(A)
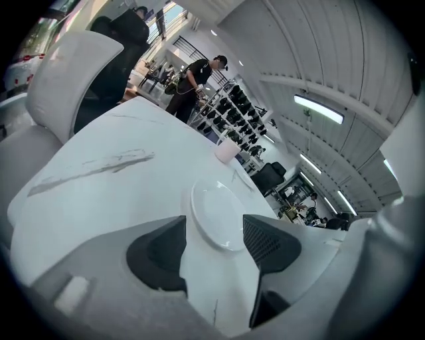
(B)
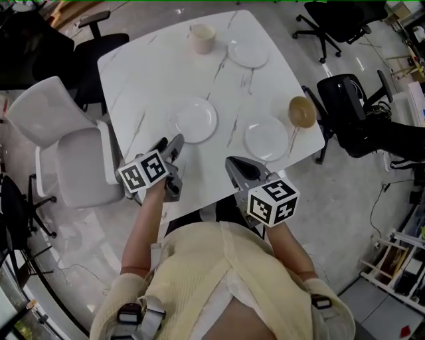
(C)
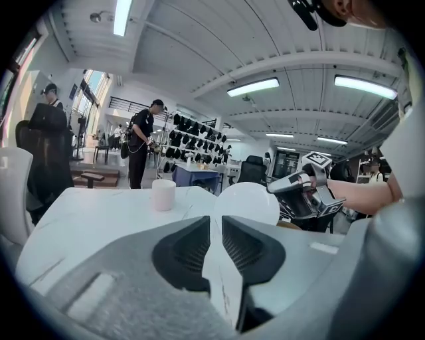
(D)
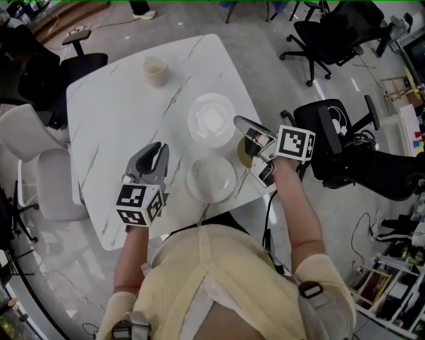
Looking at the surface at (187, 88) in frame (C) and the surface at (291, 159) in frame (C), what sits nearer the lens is the surface at (187, 88) in frame (C).
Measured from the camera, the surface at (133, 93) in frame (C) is 4.721 metres away.
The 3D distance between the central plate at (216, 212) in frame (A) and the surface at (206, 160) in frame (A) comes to 0.184 metres.
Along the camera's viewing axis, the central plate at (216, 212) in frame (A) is 0.178 metres out.
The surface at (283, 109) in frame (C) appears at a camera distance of 2.586 metres.
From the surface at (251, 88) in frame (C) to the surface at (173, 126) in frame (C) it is 2.047 metres.
